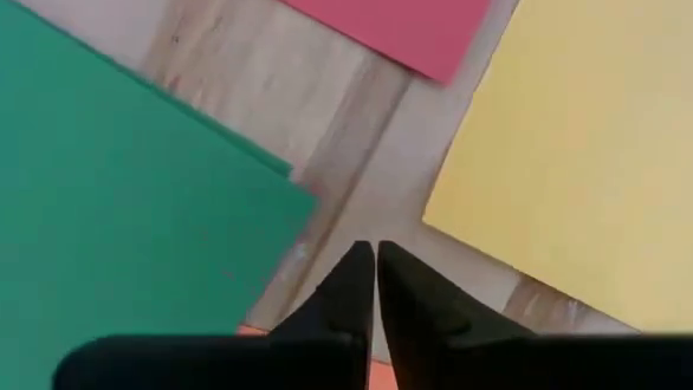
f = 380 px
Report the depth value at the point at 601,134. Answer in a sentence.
The range from the camera to the point at 601,134 is 143 mm.
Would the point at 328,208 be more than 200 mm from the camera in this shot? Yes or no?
No.
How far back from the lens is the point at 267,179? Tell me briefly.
The depth of the point at 267,179 is 128 mm.
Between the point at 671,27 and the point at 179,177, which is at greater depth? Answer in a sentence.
Depth comparison of the point at 671,27 and the point at 179,177: the farther is the point at 671,27.
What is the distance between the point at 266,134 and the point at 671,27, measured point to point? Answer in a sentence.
A string stretched from the point at 266,134 to the point at 671,27 would measure 159 mm.
